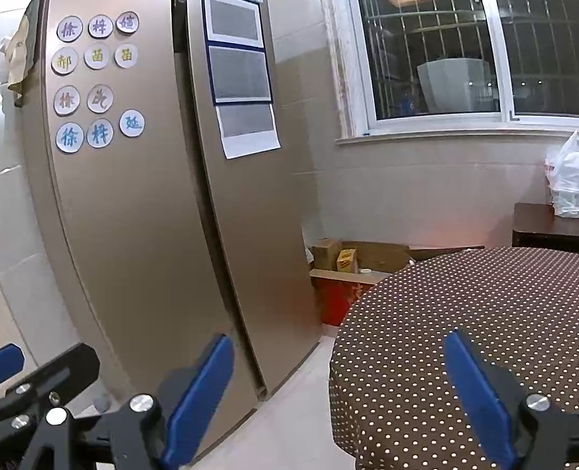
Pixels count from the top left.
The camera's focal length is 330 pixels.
> By how much does the camera's distance to point [445, 10] exceed its distance to point [161, 120] in cm?
Approximately 32cm.
> Range to point [573, 227] in cm?
Approximately 74cm.
> How far apart are point [413, 172] and point [445, 10] in real space, point to point in cm?
Approximately 83cm.
